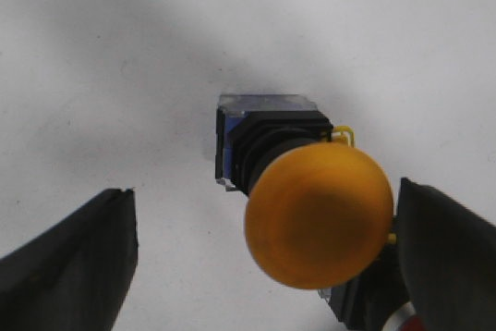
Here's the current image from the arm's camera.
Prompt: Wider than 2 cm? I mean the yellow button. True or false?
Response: True.

